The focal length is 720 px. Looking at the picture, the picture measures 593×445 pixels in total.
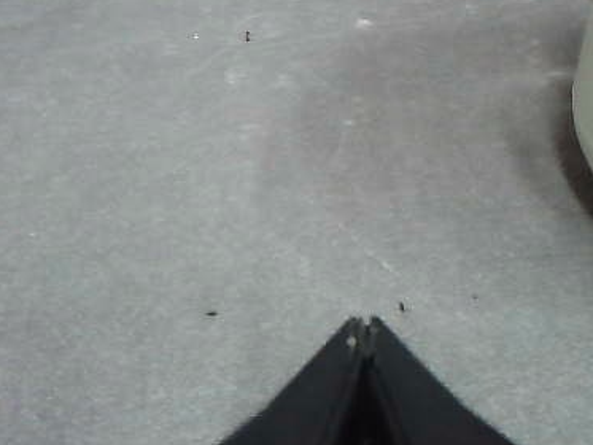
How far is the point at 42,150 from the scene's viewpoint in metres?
0.37

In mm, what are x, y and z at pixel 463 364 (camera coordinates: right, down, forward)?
(57, 49, 245)

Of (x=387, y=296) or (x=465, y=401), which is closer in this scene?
(x=465, y=401)

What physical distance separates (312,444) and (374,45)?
0.38 meters

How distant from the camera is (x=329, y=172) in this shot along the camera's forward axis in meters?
0.34

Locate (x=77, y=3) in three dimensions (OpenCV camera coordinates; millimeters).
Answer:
(-153, -154, 520)

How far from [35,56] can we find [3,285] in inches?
8.24

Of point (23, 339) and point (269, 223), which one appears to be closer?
point (23, 339)

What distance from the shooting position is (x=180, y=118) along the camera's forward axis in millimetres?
388

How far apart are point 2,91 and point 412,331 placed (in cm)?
28.7

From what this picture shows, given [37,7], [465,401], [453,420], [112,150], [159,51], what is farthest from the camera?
[37,7]

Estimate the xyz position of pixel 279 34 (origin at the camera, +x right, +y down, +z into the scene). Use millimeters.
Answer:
(-11, -121, 462)

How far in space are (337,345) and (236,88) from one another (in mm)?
312

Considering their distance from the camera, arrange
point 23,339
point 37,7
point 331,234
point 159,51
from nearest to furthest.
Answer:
point 23,339 < point 331,234 < point 159,51 < point 37,7

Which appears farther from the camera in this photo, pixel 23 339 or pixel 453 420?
pixel 23 339

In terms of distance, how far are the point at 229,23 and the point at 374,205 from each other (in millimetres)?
219

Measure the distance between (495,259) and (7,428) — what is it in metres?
0.18

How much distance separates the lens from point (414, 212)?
31.2 centimetres

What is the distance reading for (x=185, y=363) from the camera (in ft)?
0.84

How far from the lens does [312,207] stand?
0.32 metres

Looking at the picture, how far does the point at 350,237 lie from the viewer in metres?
0.30

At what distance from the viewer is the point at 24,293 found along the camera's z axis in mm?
291

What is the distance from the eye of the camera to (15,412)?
9.76 inches
